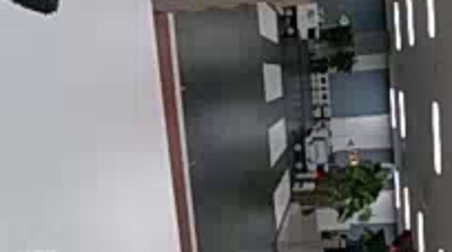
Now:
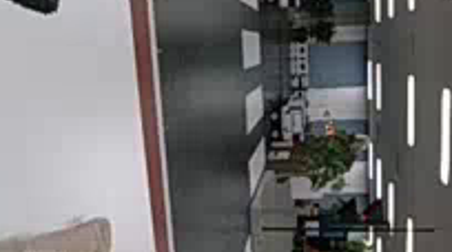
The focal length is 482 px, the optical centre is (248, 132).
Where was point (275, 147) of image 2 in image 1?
[300, 178]
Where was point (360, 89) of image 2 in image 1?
[383, 117]
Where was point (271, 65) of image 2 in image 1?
[293, 96]
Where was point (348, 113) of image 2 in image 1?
[373, 142]
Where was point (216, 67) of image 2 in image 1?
[238, 101]
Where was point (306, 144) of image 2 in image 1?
[331, 175]
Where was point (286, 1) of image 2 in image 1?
[306, 33]
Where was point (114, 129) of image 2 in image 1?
[144, 182]
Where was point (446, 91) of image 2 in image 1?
out of view
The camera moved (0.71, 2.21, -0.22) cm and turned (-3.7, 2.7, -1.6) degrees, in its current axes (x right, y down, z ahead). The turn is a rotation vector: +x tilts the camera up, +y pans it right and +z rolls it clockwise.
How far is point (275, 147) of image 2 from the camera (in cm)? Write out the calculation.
In image 1: (300, 178)
Lens distortion: small
Without the rotation = (300, 178) rotated by (3.7, -2.7, 1.6) degrees = (276, 148)
Parallax in x = 276 - 275 = 1 px, too small to triangulate
Estimated depth ≈ 943.9 cm
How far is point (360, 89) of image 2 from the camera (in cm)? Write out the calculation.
In image 1: (383, 117)
Lens distortion: small
Without the rotation = (383, 117) rotated by (3.7, -2.7, 1.6) degrees = (360, 90)
Parallax in y = 90 - 89 = 1 px, too small to triangulate
Estimated depth ≈ 1012.6 cm
